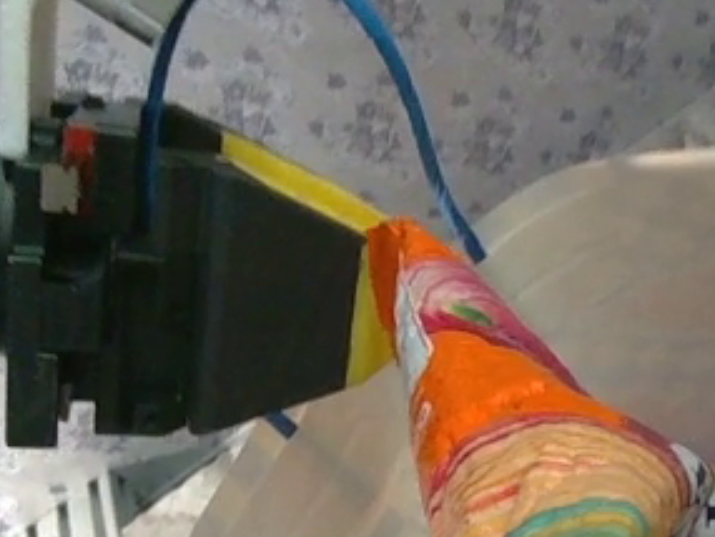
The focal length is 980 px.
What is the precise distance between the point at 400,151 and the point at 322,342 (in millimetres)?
448

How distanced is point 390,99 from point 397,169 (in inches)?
2.07

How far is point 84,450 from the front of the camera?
0.740 metres

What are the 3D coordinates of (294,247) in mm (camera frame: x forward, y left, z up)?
(221, 13, 4)

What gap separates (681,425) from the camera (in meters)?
0.341

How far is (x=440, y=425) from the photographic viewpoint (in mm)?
101

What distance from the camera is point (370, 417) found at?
30.2 cm

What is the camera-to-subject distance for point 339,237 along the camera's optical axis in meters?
0.226

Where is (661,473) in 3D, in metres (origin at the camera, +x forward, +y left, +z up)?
(0.090, -0.029, -0.020)

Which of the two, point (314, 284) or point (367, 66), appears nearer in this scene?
point (314, 284)

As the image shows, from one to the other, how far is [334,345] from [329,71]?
411 millimetres

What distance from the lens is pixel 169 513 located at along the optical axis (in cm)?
68.8

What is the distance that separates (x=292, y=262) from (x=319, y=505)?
10.7 centimetres

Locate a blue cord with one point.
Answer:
(410, 99)

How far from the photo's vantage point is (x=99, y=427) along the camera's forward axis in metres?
0.220

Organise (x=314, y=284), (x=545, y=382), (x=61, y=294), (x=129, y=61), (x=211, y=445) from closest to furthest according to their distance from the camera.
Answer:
1. (x=545, y=382)
2. (x=61, y=294)
3. (x=314, y=284)
4. (x=129, y=61)
5. (x=211, y=445)

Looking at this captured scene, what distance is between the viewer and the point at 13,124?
212mm

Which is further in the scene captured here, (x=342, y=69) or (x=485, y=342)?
(x=342, y=69)
